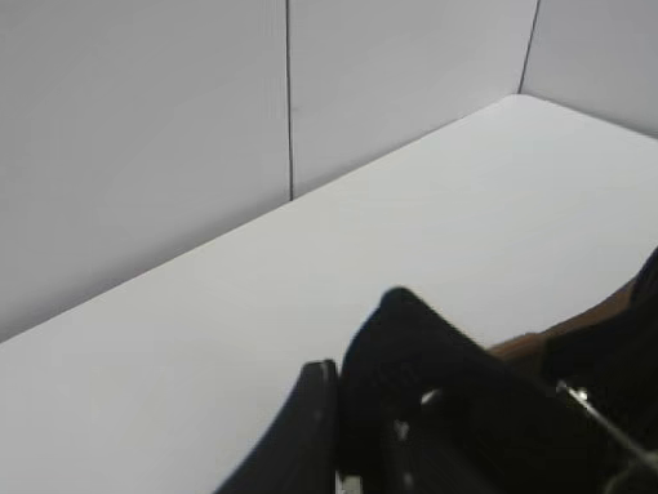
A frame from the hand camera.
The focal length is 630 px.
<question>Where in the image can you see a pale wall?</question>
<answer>(x=120, y=110)</answer>
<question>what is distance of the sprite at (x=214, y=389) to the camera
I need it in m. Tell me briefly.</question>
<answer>I don't see the sprite anywhere in the frame.</answer>
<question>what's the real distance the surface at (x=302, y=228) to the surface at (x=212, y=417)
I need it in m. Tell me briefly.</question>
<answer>The distance separating the surface at (x=302, y=228) and the surface at (x=212, y=417) is roughly 0.19 m.</answer>
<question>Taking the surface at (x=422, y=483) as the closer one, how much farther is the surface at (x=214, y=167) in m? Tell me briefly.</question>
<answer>The surface at (x=214, y=167) sits deeper in the scene than the surface at (x=422, y=483), by 0.42 m.</answer>
